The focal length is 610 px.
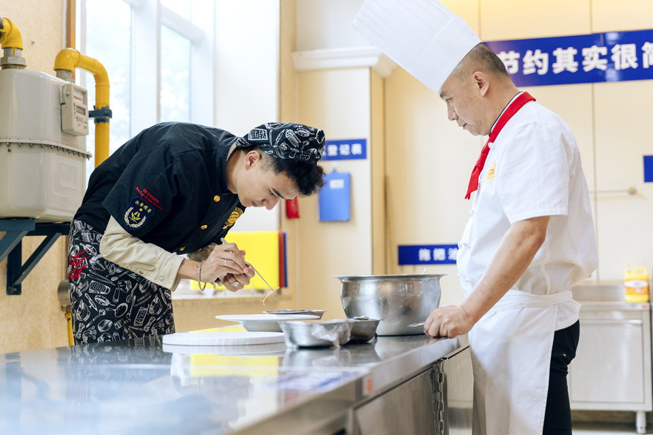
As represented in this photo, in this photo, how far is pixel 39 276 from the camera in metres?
2.27

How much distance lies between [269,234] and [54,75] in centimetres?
176

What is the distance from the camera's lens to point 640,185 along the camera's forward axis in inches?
161

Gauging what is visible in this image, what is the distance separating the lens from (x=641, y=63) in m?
4.12

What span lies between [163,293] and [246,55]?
8.80ft

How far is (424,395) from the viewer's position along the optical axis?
47.1 inches

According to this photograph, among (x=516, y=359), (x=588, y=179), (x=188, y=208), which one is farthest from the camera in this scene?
(x=588, y=179)

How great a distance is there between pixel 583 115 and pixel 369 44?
5.11 feet

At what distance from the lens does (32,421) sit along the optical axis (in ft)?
2.09

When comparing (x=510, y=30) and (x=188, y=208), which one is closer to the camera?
(x=188, y=208)

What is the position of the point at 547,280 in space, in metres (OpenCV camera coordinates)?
(0.50, 0.14, 1.37)

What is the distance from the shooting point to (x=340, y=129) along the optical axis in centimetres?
430

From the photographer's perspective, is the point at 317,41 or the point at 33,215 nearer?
the point at 33,215

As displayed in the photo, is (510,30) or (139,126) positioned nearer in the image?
(139,126)

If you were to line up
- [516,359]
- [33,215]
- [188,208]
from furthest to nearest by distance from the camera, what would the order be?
1. [33,215]
2. [188,208]
3. [516,359]

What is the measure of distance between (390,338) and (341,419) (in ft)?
2.02

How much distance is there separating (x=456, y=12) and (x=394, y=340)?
3530mm

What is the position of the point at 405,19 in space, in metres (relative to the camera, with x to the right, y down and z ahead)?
(0.23, -0.58, 1.79)

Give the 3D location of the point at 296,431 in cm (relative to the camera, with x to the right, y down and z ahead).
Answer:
(-3, 23, 66)

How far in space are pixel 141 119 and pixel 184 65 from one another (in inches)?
32.0

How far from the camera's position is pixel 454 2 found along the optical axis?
4.37 meters

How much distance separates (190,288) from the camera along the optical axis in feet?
12.1

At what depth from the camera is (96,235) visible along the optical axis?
1.66 meters
